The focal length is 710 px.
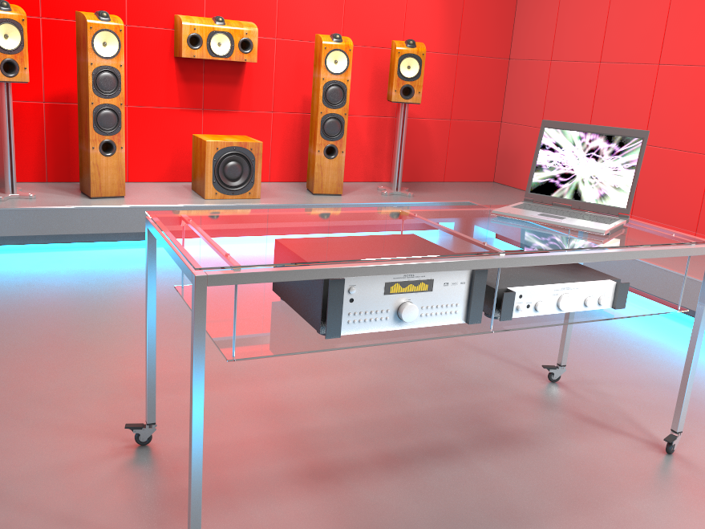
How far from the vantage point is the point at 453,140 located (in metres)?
5.74

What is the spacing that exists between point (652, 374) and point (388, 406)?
3.85 ft

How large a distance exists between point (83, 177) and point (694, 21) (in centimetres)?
374

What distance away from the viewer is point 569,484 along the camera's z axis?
2038mm

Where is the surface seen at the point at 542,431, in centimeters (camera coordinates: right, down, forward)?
(62, 54, 233)

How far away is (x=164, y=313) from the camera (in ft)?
10.2

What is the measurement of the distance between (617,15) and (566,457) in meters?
3.59

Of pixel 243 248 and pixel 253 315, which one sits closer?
pixel 243 248

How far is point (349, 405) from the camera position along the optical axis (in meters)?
2.40

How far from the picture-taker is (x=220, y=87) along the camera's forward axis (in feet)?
15.8

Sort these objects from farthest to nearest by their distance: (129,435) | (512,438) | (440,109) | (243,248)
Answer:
(440,109)
(512,438)
(129,435)
(243,248)

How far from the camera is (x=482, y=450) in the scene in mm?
2182

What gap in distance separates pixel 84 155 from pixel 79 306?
4.46 feet

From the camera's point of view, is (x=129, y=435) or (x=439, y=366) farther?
(x=439, y=366)

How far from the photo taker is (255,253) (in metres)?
1.55

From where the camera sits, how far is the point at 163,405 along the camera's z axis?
2.29 meters

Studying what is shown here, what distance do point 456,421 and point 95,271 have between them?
2.14 meters

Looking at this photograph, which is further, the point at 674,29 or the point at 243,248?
the point at 674,29

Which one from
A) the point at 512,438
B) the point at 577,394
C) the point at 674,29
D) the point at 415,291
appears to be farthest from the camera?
the point at 674,29

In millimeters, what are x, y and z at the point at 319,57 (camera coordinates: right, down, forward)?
(-213, -1342, 4601)

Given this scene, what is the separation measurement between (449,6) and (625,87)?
149 cm

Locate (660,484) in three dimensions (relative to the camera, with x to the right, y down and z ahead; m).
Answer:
(0.89, 0.64, 2.08)

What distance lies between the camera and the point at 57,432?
2.08 metres
